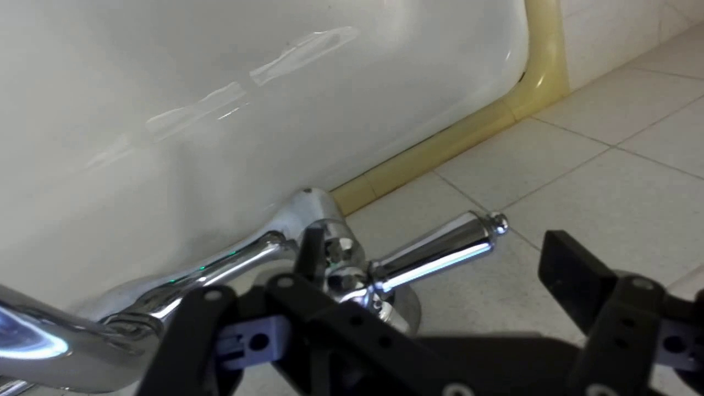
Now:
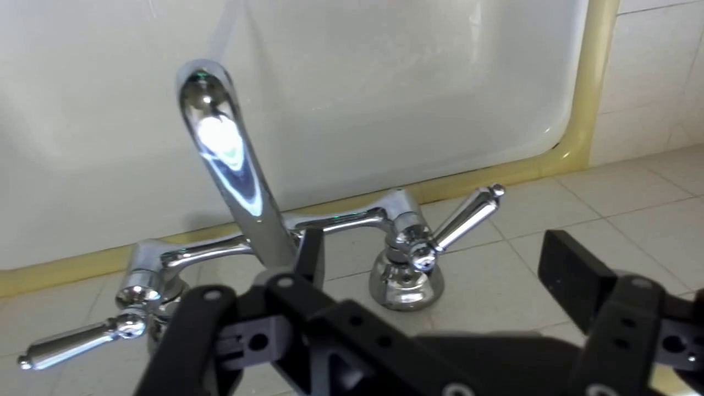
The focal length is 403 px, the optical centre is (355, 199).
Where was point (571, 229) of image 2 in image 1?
[576, 175]
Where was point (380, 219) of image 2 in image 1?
[277, 246]
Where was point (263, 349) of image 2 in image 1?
on the gripper
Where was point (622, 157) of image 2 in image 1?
[610, 66]
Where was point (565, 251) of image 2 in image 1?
on the gripper
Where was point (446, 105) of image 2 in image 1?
[379, 71]
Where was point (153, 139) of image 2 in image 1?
[27, 216]
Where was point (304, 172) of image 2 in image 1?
[216, 202]
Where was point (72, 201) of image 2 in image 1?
out of view
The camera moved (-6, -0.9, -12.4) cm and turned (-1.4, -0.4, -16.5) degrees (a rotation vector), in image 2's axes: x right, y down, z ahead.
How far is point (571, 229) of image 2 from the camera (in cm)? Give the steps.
Same point in image 1: (576, 175)
Lens distortion: small
With the camera's turn undone = (576, 175) rotated by (1.4, 0.4, 16.5) degrees = (579, 230)
Shift in x = 579 − 571 = 8 px, too small to triangulate
Depth by eye ≈ 42.4 cm
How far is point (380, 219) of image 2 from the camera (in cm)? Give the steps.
Same point in image 1: (277, 246)
Lens distortion: small
With the camera's turn undone = (277, 246) rotated by (1.4, 0.4, 16.5) degrees = (271, 213)
Shift in x = 271 − 380 = -109 px
Pixels from centre = 271 − 355 = -84 px
Depth = (focal length × move right − pixels from centre × move ahead) ÷ shift = (403 × (-6) − (-84) × (-12.4)) ÷ (-109) = (-2418 − 1041.6) ÷ (-109) = -3459.6 ÷ (-109) = 31.7 cm
